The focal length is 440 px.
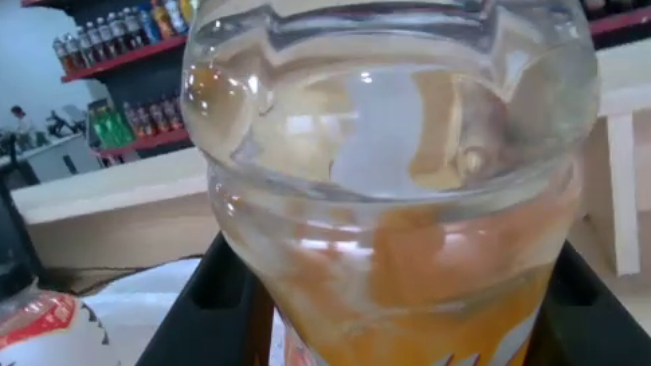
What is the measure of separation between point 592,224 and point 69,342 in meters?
0.48

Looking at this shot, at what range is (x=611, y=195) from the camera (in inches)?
14.50

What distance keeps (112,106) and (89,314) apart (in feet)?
6.66

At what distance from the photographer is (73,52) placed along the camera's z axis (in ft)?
6.54

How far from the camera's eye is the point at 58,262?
0.80m

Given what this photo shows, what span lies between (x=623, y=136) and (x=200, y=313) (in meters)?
0.38

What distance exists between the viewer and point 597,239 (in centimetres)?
44.3

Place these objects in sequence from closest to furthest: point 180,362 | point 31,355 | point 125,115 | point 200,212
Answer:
point 180,362 < point 31,355 < point 200,212 < point 125,115

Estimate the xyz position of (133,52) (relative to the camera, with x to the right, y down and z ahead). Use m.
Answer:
(-0.825, -0.561, 1.963)

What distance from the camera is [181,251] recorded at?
0.70m

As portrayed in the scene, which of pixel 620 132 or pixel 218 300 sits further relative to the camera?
pixel 620 132

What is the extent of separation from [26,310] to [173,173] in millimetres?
275

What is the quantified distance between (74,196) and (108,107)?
159.6 centimetres

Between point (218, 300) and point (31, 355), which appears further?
point (31, 355)

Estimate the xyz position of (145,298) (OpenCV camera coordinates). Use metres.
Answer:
(-0.175, 0.113, 0.438)

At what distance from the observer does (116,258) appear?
75.6 cm

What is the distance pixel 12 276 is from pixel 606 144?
0.45 m

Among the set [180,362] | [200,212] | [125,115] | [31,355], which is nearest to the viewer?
[180,362]

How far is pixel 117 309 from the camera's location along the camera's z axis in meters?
0.42

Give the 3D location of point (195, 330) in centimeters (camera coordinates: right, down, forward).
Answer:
(-2.2, 2.6, 7.7)

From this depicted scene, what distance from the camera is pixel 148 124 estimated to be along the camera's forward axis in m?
2.16

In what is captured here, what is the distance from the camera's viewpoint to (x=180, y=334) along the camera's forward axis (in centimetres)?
7.6

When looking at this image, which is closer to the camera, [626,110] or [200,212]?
[626,110]
